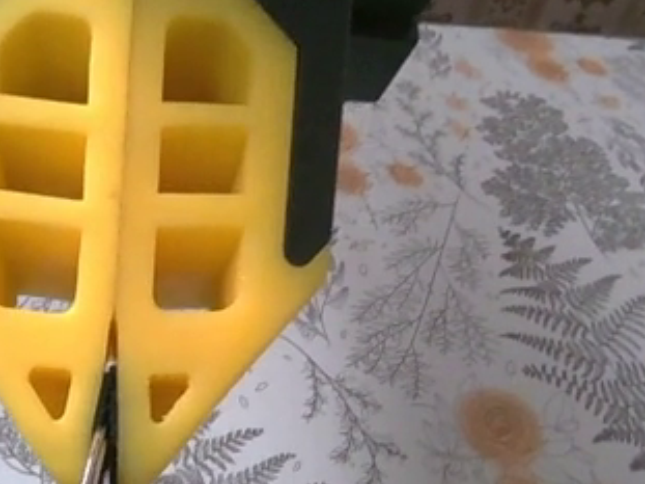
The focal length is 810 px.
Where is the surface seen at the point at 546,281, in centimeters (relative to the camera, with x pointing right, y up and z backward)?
(12.2, -2.2, -46.7)

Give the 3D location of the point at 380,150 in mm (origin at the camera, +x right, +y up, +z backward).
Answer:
(35, 57, -522)

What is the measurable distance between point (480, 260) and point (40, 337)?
39.7cm

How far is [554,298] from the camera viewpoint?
459mm

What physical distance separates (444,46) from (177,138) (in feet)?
1.83

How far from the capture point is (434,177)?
51.1 cm

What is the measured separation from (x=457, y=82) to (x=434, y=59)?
0.03m

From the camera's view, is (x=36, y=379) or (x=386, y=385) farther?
(x=386, y=385)

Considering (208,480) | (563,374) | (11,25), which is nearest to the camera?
(11,25)

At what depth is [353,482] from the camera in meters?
0.35

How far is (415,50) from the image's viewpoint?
0.61 m

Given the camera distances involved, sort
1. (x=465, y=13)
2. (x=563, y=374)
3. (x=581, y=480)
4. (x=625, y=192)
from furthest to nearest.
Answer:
(x=465, y=13), (x=625, y=192), (x=563, y=374), (x=581, y=480)

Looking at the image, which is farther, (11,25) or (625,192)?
(625,192)

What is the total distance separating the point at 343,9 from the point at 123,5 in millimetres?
26

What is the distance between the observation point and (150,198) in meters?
0.09

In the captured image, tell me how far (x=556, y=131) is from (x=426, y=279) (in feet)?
0.61

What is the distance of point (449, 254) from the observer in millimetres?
467

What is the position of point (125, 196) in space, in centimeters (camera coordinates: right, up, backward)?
(-2.3, 0.5, -9.1)

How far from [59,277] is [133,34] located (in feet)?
0.10

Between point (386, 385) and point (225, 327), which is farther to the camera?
point (386, 385)

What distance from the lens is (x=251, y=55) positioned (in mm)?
94

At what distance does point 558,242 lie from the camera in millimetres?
492

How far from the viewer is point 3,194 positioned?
3.45 inches
